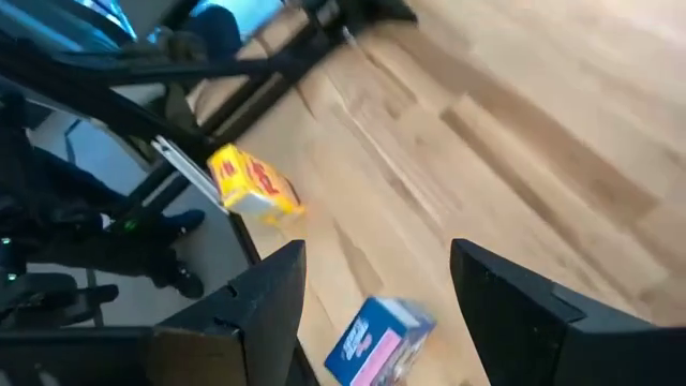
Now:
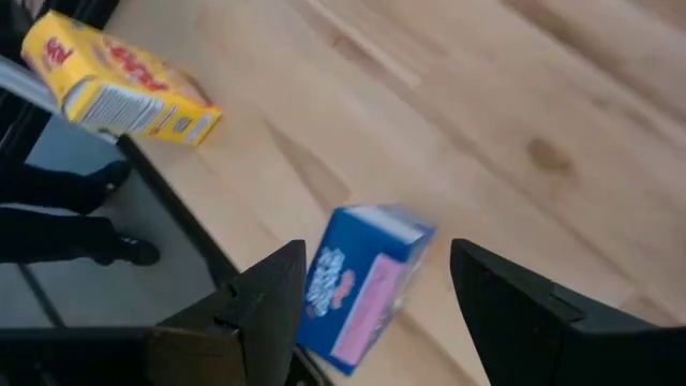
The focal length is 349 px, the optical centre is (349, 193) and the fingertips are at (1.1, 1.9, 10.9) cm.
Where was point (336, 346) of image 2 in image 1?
[353, 380]
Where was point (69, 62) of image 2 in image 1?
[235, 177]
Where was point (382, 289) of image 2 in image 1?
[386, 350]
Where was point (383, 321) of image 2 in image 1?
[384, 376]
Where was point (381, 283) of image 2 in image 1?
[386, 346]
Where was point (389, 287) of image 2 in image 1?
[391, 350]
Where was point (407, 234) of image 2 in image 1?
[410, 320]
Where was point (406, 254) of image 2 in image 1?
[405, 332]
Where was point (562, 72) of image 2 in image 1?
[537, 235]
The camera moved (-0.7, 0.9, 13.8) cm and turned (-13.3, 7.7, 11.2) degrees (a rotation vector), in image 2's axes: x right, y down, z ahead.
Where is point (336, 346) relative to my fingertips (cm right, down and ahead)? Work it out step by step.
Match in image 1: (353, 380)
Lens distortion: small
With the camera's turn undone = (353, 380) rotated by (13.3, -7.7, -11.2) degrees = (333, 287)
Shift in y = 287 − 346 = -59 px
Pixels from centre = 287 − 193 = 94 px
Depth = (focal length × move down − pixels from centre × move ahead) ÷ shift = (349 × 0.9 − 94 × 13.8) ÷ (-59) = (314.1 − 1297.2) ÷ (-59) = -983.1 ÷ (-59) = 16.7 cm
Right of the camera = (x − centre x) × depth ÷ focal length = (336 − 349) × 16.7 ÷ 349 = -0.6 cm
Down from the camera = (y − centre y) × depth ÷ focal length = (346 − 193) × 16.7 ÷ 349 = 7.3 cm
Offset = (right, down, depth) − fingertips = (-0.6, 7.3, 16.7) − (1.1, 1.9, 10.9) = (-1.7, 5.4, 5.8) cm
If I closed now, would that point be between the fingertips? no
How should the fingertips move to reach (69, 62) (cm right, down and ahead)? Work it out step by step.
Match in image 1: (235, 177)
Lens distortion: small
With the camera's turn undone = (235, 177) rotated by (13.3, -7.7, -11.2) degrees = (166, 120)
Shift in x = 166 − 69 = 97 px
Pixels from centre = 166 − 349 = -183 px
Depth = (focal length × move right − pixels from centre × move ahead) ÷ shift = (349 × (-0.7) − (-183) × 13.8) ÷ 97 = (-244.3 − (-2525.4)) ÷ 97 = 2281.1 ÷ 97 = 23.5 cm
Right of the camera ≈ -19.2 cm
Down from the camera ≈ -9.0 cm
Offset = (right, down, depth) − fingertips = (-19.2, -9.0, 23.5) − (1.1, 1.9, 10.9) = (-20.3, -10.9, 12.6) cm
If I closed now, would that point be between the fingertips? no
